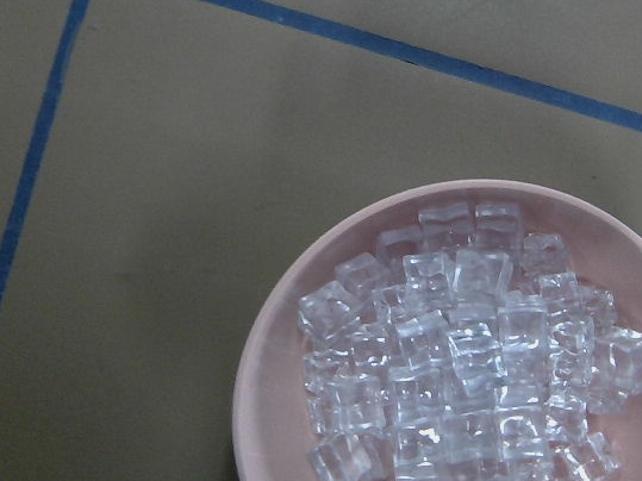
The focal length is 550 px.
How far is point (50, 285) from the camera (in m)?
0.32
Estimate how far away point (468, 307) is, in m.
0.26
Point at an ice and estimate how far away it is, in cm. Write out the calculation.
Position in the image: (446, 225)
Edge pixels: (423, 233), (473, 225)
Span in pixels = sqrt((473 - 423)**2 + (233 - 225)**2) = 51 px
Physical span ~ 2.4 cm
Depth = focal length * physical span / span in pixels = 550 * 2.4 / 51 = 25.9 cm
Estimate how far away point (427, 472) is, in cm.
27.2
